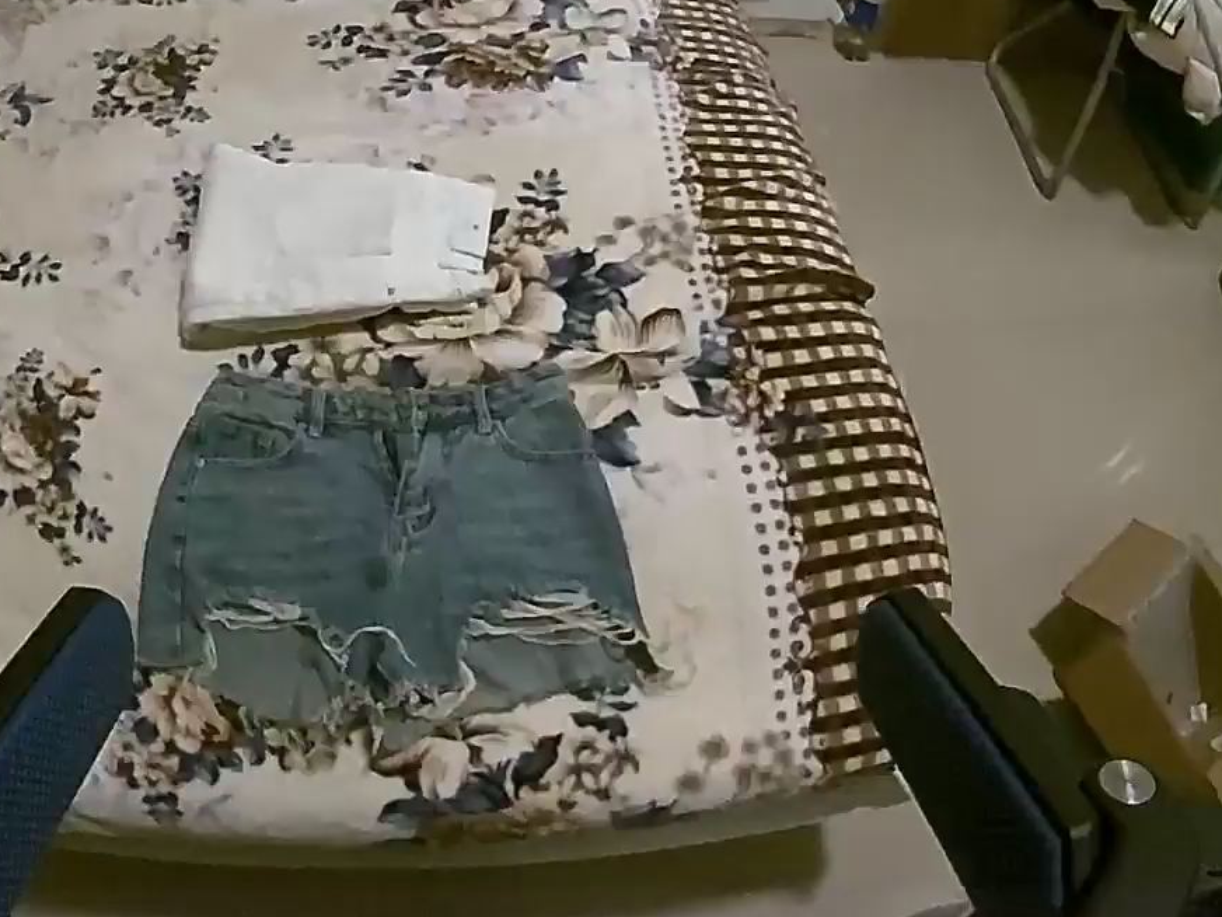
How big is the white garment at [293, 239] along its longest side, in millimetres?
324 millimetres

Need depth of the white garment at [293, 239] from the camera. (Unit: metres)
0.896 metres

